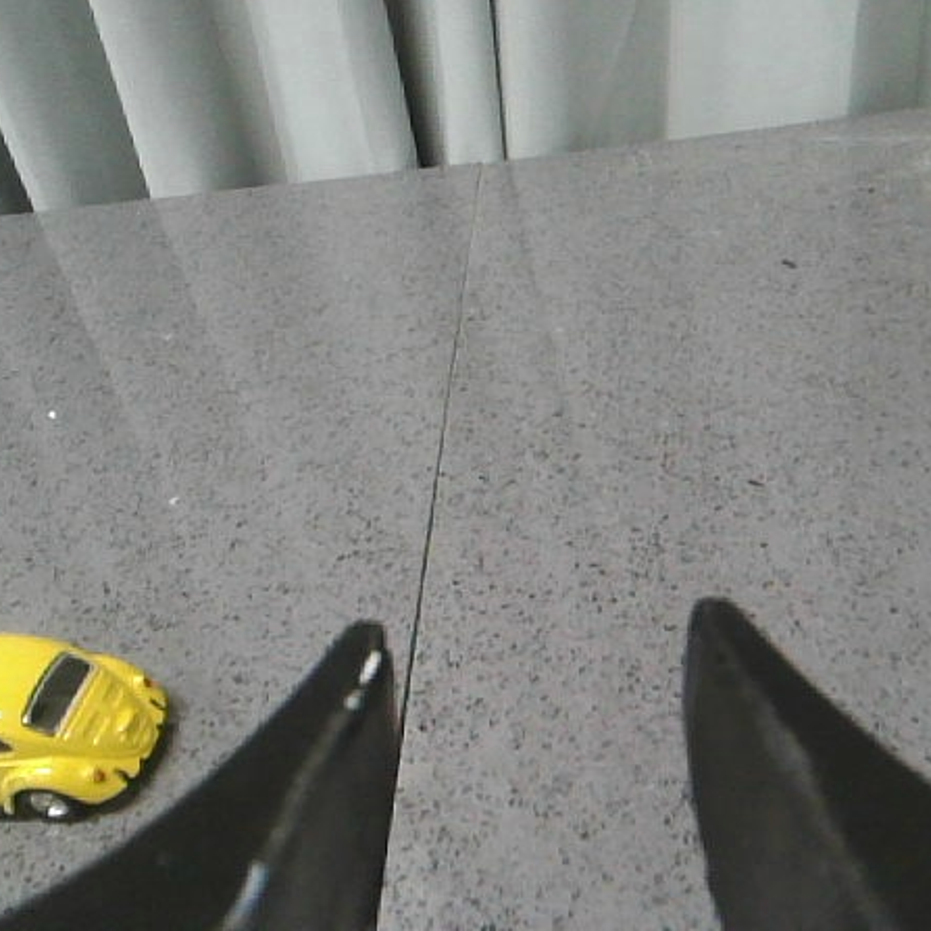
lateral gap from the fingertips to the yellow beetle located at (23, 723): 146 millimeters left
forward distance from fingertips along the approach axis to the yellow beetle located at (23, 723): 142 millimeters
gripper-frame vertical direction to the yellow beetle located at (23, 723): down
